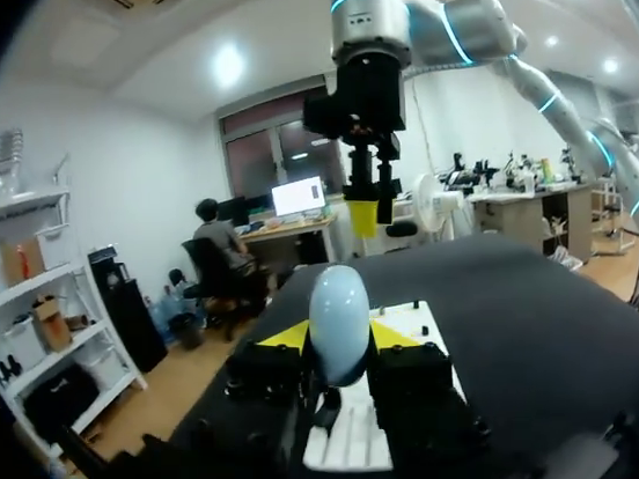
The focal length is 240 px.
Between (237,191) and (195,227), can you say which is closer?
(195,227)

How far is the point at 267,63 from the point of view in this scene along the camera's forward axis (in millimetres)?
1970

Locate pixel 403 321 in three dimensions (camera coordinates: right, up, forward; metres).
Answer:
(0.130, -0.130, 0.354)

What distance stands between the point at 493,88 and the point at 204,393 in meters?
3.443

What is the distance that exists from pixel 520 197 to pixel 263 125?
2.935 meters

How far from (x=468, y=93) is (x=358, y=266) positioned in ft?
8.888

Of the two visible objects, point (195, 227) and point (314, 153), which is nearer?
point (195, 227)

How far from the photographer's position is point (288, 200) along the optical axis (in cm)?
246.9

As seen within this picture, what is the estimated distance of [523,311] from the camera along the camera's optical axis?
25.9cm

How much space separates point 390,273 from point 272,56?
2.366m

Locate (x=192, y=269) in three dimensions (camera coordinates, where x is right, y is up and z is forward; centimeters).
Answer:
(-141.4, -33.5, 244.1)

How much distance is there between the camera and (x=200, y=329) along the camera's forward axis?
1920 mm

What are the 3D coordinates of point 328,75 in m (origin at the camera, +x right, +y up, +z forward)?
(0.070, 1.998, 2.495)

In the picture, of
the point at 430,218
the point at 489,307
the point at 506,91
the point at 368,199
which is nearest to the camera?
the point at 368,199

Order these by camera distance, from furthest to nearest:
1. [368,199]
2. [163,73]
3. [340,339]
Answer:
[163,73] → [368,199] → [340,339]

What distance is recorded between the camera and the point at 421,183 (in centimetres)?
118.4

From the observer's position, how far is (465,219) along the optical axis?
2.166 meters

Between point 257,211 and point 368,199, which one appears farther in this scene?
point 257,211

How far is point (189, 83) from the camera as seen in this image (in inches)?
73.95

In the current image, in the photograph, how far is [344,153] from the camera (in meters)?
2.728

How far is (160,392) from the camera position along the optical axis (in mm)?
1152

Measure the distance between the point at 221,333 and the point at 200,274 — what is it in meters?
0.568

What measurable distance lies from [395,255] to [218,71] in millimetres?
2409
